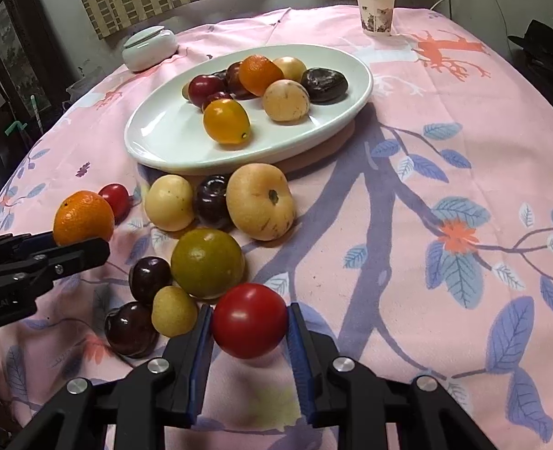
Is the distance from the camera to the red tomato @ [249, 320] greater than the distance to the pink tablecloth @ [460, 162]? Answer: No
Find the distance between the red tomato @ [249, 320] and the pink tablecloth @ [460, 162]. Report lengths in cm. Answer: 19.5 cm
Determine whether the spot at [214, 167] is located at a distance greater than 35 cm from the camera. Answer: No
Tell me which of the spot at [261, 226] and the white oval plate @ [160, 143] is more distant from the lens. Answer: The white oval plate @ [160, 143]
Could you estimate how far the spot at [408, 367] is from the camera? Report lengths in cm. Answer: 11.1 cm
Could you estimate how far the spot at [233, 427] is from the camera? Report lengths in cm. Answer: 10.1 cm
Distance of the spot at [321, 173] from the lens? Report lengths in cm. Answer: 20.5 cm
